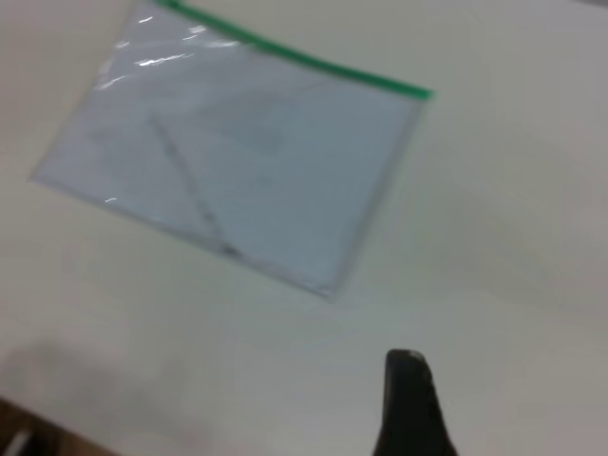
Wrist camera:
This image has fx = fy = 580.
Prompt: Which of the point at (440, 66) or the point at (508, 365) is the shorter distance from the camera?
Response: The point at (508, 365)

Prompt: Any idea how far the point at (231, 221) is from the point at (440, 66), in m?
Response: 0.259 metres

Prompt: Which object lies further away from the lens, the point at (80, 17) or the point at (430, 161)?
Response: The point at (80, 17)

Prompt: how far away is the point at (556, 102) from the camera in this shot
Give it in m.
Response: 0.544 metres

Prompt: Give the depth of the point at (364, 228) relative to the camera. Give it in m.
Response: 0.507 metres

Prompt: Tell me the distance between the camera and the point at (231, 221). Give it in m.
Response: 0.521 metres

